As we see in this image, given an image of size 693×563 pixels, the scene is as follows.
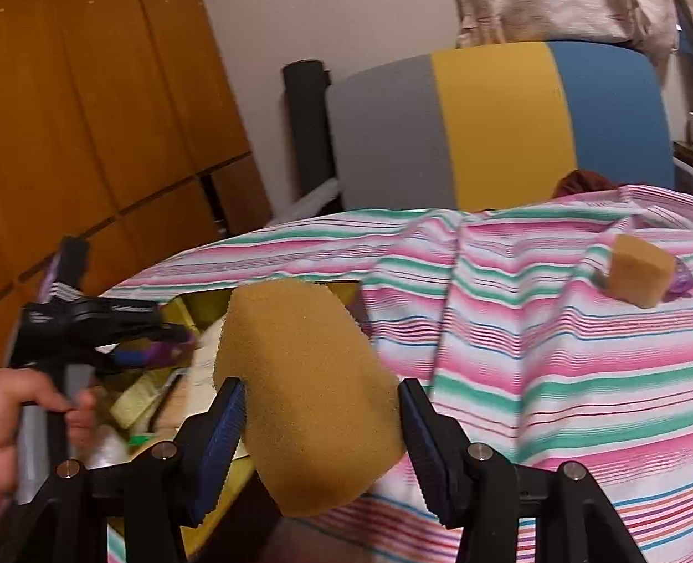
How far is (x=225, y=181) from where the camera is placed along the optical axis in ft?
4.133

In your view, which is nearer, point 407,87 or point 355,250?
point 355,250

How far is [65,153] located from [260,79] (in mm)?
880

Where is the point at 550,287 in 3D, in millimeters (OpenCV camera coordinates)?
(208, 4, 303)

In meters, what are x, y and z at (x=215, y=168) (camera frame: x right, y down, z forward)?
(-0.509, -0.451, 1.224)

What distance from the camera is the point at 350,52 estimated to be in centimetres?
107.9

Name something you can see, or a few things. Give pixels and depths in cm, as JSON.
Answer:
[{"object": "tan sponge", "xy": [305, 393], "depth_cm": 10.4}, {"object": "tin", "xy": [194, 311], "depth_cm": 41.5}]

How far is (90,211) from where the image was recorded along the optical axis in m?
0.742

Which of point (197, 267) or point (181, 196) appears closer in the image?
point (197, 267)

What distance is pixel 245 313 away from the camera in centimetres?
11.8

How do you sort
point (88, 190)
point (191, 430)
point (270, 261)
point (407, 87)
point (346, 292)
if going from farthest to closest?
point (407, 87) → point (88, 190) → point (270, 261) → point (346, 292) → point (191, 430)

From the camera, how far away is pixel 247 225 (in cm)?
138.4

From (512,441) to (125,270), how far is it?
102.9 cm

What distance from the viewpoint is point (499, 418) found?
0.204 m

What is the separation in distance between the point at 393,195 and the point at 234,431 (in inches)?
39.09

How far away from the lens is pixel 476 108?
0.825 metres

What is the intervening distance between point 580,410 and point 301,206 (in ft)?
2.730

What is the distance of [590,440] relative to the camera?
0.509ft
